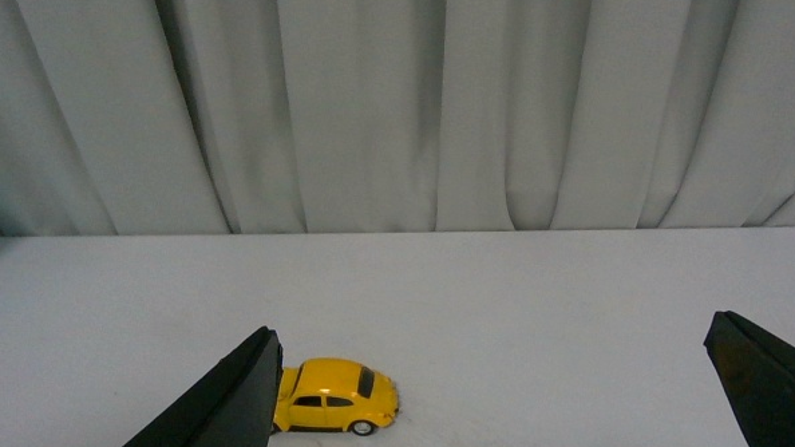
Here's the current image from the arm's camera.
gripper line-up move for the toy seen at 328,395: 0.076 meters to the left, 0.218 meters down.
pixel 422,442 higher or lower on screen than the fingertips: Lower.
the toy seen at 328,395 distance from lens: 0.360 meters.
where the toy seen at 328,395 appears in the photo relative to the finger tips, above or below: Below.
